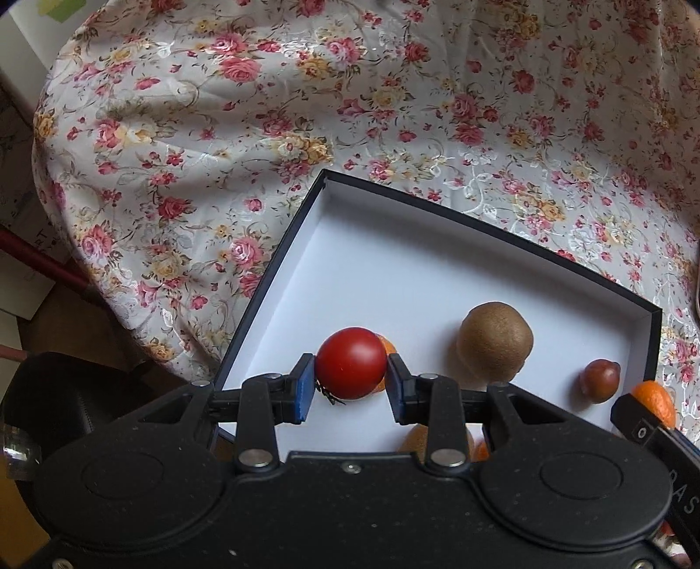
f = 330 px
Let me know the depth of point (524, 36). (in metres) About 0.215 metres from the camera.
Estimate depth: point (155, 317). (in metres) Approximately 0.260 metres.
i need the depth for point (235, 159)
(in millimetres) Approximately 238 millimetres.
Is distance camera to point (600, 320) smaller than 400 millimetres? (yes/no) Yes
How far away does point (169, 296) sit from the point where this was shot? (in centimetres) Point (169, 296) sits about 27.4 centimetres away.
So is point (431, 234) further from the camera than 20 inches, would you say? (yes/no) No
